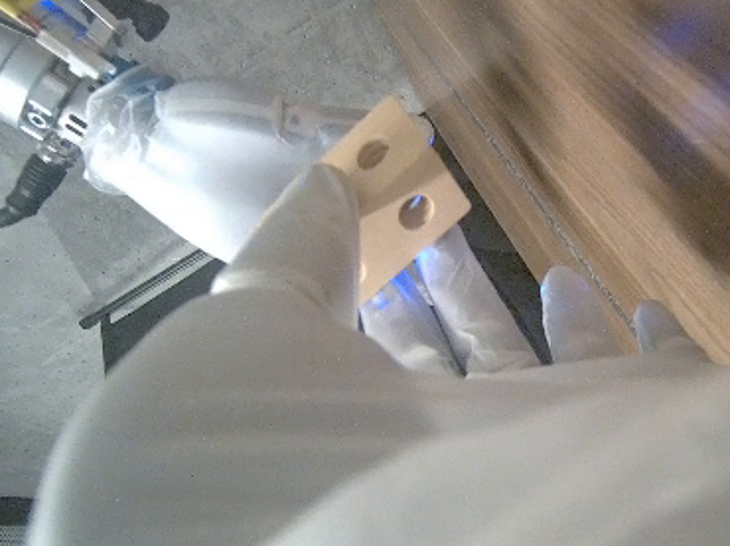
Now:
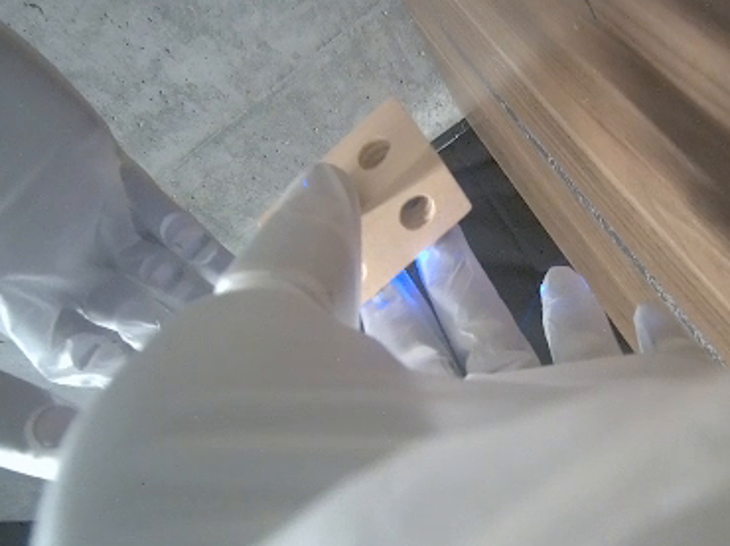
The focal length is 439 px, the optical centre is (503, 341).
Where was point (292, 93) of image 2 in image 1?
[261, 71]
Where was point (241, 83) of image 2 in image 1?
[212, 55]
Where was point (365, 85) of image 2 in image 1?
[332, 71]
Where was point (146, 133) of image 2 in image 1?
hidden
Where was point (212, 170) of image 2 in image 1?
hidden
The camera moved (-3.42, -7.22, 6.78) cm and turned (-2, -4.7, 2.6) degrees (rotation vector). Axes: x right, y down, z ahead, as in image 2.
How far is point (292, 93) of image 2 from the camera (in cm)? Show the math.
In image 1: (261, 71)
Lens distortion: small, but non-square pixels can throw off triangulation
Depth by eye ≈ 74.0 cm
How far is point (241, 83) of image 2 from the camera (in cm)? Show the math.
In image 1: (212, 55)
Lens distortion: small, but non-square pixels can throw off triangulation
Depth by eye ≈ 69.4 cm
